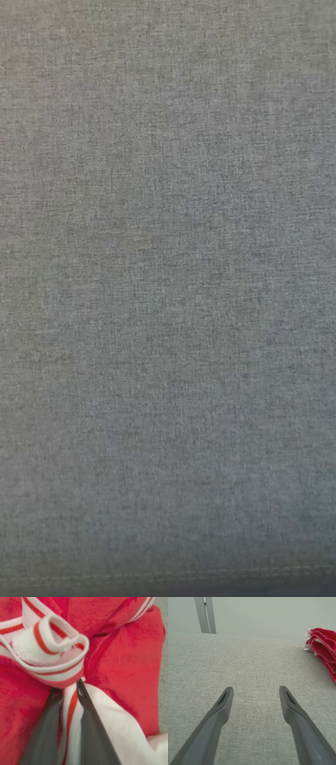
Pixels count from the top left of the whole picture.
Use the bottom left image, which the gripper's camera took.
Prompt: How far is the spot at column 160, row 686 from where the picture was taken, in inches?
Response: That's 4.7 inches.

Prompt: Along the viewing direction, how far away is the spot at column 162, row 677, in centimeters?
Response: It's roughly 12.3 centimeters from the lens.

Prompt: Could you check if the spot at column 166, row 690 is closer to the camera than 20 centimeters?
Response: Yep.

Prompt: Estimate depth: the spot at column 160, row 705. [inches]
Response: The spot at column 160, row 705 sits about 4.5 inches away.

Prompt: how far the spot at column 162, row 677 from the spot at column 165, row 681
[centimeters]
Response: roughly 0.4 centimeters

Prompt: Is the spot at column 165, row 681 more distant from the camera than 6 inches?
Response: Nope.

